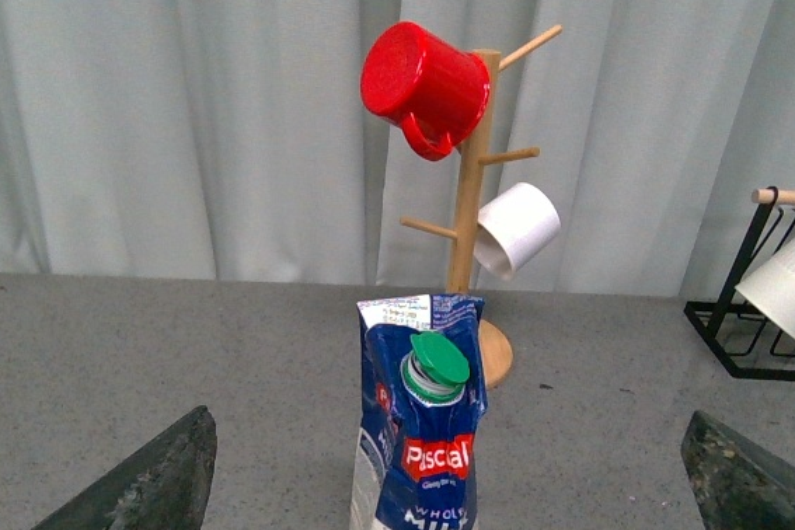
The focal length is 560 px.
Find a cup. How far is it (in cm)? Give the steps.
Pixel: (426, 86)
Edge pixels: (371, 47), (475, 125)
Size in the image = √((475 − 371)² + (125 − 47)²) = 130 px
Actual size ≈ 9.5 cm
Depth = focal length × actual size ÷ size in the image = 560 × 9.5 ÷ 130 = 40.9 cm
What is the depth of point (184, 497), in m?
0.09
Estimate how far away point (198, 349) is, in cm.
57.2
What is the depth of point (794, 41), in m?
0.57
